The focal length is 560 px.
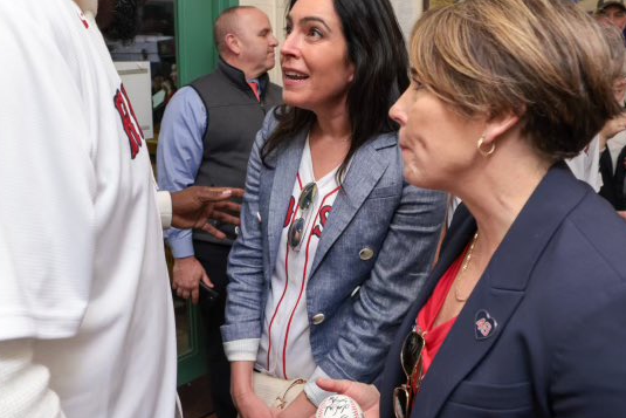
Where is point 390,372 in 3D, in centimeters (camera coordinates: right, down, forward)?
(14, 30, 110)

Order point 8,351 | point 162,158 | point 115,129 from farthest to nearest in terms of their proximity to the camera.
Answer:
point 162,158 → point 115,129 → point 8,351

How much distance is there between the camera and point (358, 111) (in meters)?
1.37

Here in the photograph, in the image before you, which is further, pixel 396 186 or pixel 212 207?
pixel 212 207

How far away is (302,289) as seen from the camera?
4.39 feet

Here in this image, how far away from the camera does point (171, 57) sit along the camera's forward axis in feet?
7.88

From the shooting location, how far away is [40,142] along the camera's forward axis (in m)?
0.51

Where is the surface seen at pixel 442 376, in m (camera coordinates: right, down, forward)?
(0.18, 0.24, 0.85)

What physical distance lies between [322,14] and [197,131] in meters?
0.99

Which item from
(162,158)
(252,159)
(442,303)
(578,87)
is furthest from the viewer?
(162,158)

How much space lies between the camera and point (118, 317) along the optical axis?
68 centimetres

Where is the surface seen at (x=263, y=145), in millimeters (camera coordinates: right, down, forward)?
(-140, -178, 1542)

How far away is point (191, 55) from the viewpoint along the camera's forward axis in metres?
2.43

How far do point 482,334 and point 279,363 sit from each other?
2.18 ft

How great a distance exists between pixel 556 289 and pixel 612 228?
0.13 metres

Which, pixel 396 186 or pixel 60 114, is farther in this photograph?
pixel 396 186

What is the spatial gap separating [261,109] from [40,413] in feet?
6.20

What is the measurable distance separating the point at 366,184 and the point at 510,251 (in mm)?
477

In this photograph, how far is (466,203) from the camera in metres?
0.98

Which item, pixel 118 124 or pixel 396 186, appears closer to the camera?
pixel 118 124

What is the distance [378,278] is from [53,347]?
2.60ft

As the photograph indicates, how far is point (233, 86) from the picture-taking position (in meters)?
2.27

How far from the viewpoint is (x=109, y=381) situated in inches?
27.4
